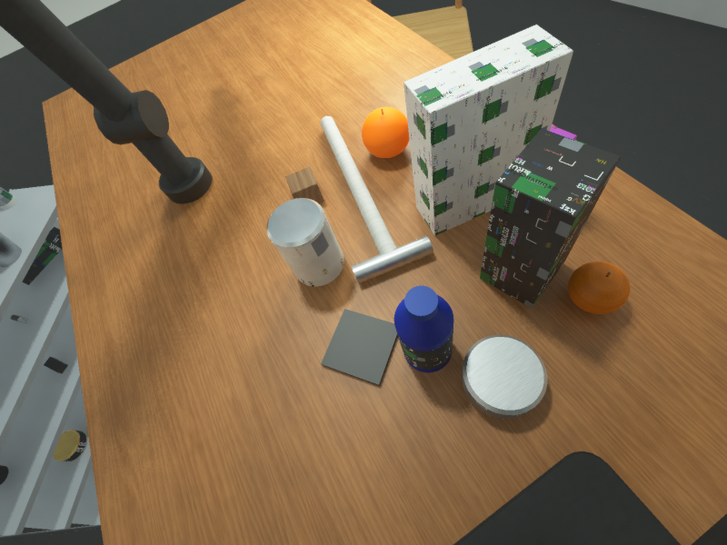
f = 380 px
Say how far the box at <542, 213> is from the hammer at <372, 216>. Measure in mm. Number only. 261
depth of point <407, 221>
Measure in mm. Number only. 556
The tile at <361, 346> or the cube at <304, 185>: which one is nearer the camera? tile
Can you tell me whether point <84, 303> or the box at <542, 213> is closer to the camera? box at <542, 213>
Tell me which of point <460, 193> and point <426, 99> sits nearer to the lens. point <426, 99>
